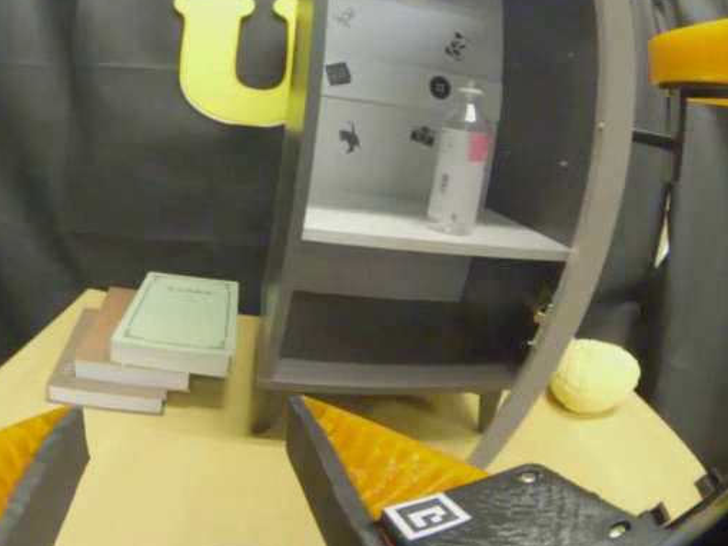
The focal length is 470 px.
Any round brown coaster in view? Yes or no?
No

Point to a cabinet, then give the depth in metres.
(419, 92), 0.75 meters

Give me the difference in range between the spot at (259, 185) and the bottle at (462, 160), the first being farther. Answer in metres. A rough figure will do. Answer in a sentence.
Relative to the camera, the spot at (259, 185) is deeper than the bottle at (462, 160) by 0.37 meters.

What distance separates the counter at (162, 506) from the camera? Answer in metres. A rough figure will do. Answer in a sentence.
The depth of the counter at (162, 506) is 0.45 meters.

